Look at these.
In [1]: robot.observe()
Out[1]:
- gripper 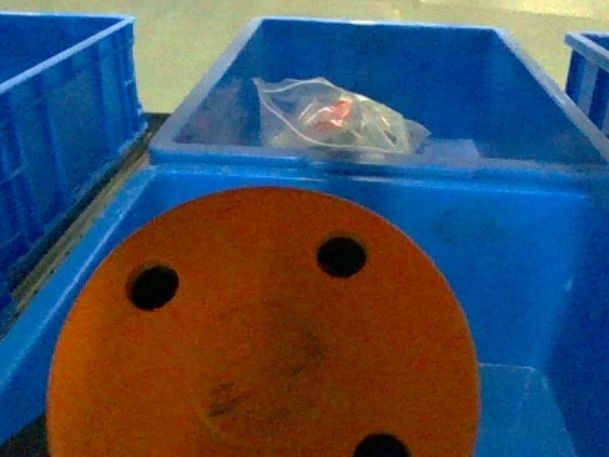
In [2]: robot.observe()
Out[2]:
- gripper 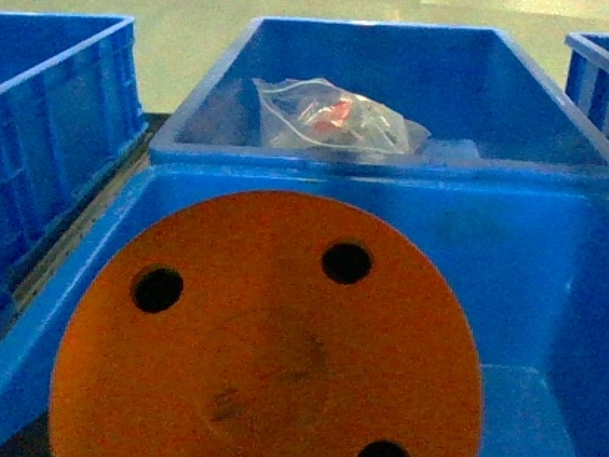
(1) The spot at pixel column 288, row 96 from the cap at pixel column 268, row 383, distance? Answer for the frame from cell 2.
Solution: About 0.630 meters.
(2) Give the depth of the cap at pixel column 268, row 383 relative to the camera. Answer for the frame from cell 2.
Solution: About 0.067 meters.
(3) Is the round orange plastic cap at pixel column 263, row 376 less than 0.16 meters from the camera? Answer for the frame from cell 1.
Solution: Yes.
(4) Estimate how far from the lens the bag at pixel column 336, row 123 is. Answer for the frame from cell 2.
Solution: About 0.638 meters.
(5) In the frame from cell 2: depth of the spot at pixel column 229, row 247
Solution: About 0.069 meters.
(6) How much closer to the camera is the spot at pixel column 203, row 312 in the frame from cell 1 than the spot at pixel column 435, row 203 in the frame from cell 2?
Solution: 0.340 meters.
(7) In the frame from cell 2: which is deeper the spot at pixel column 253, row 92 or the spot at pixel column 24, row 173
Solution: The spot at pixel column 253, row 92.
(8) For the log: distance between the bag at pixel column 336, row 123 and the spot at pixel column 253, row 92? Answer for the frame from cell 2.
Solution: About 0.128 meters.
